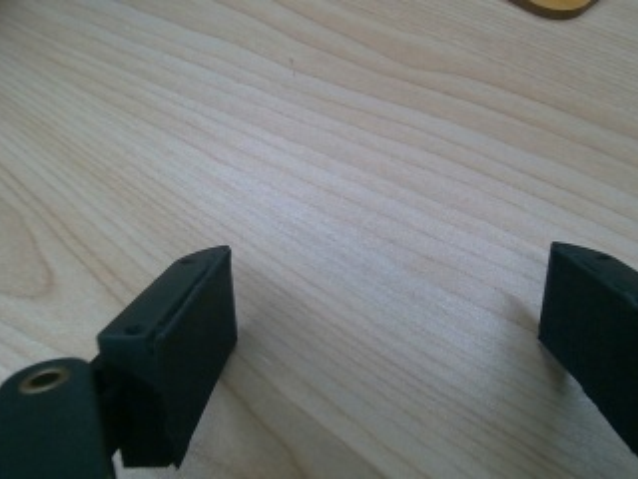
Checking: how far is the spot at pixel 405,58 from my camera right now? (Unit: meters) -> ~0.151 meters
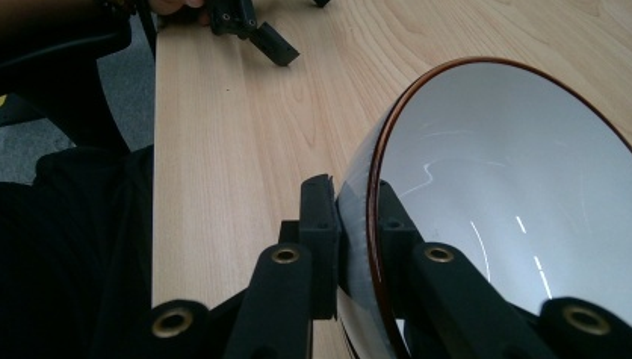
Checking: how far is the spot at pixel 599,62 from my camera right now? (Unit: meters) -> ~0.275 meters
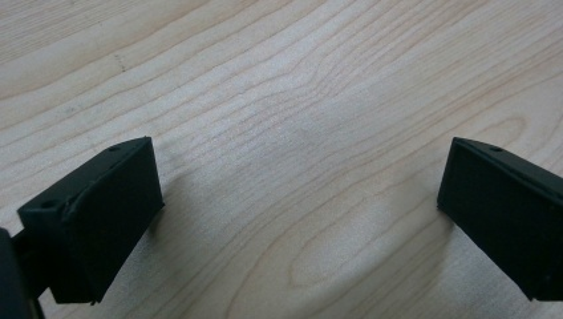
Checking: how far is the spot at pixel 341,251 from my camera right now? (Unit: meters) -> ~0.093 meters
